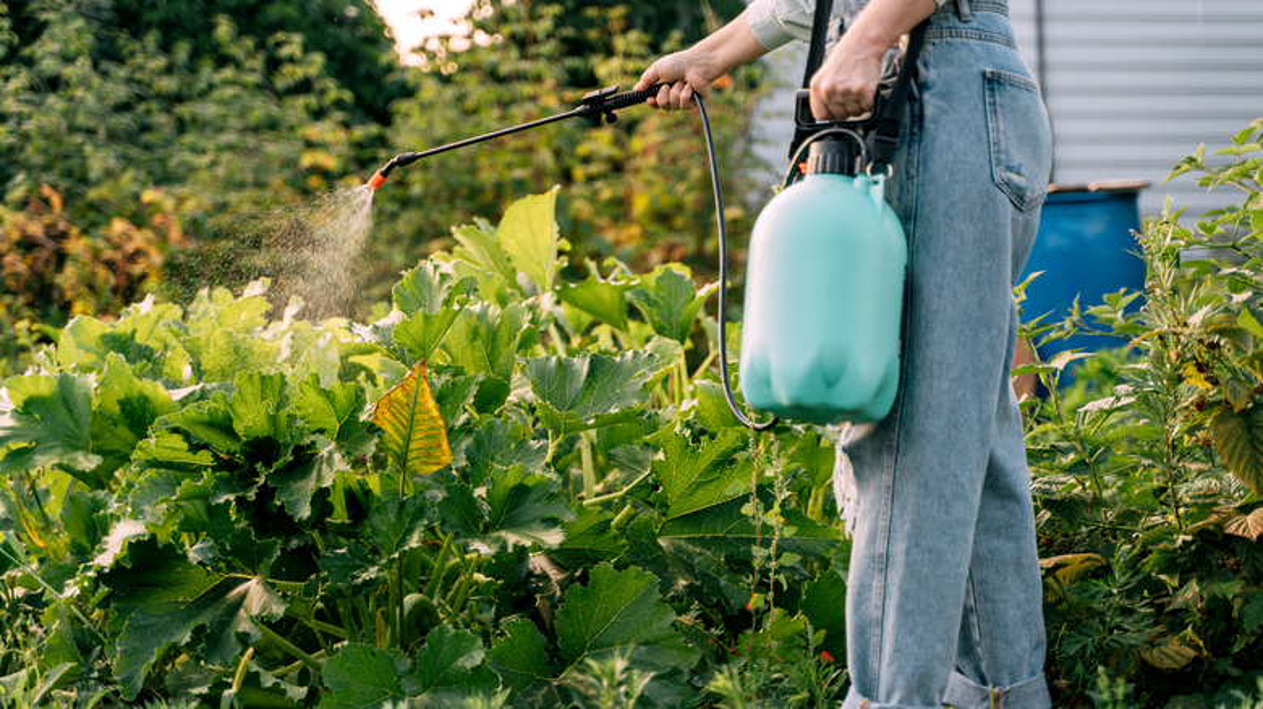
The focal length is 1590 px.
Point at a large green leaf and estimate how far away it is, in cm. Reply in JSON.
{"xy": [180, 611], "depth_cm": 196.3}
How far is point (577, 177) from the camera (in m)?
4.986
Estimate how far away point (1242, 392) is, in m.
1.886
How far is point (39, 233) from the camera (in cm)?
412.3
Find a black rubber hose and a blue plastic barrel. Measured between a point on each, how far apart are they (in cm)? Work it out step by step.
Black rubber hose: at (722, 275), depth: about 196.0 cm
Blue plastic barrel: at (1084, 254), depth: about 366.6 cm
Offset in the image plane: about 94.0 cm
Depth offset = 366.6 - 196.0 = 170.6 cm
Distance = sqrt(offset in the image plane^2 + depth offset^2) = sqrt(94.0^2 + 170.6^2) = 194.8 cm
